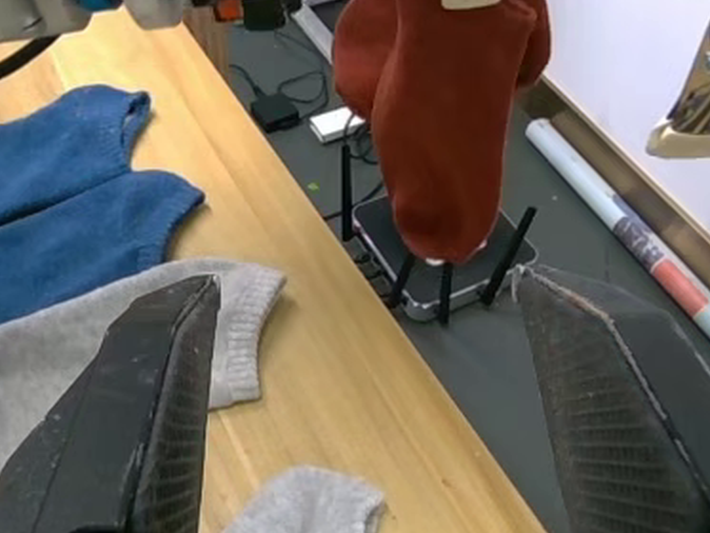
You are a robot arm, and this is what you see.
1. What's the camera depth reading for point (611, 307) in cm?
approximately 8.3 cm
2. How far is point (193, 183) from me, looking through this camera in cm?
approximately 45.0 cm
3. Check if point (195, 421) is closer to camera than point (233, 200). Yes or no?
yes
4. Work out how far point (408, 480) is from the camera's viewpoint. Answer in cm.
approximately 32.7 cm
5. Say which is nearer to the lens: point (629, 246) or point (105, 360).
point (105, 360)
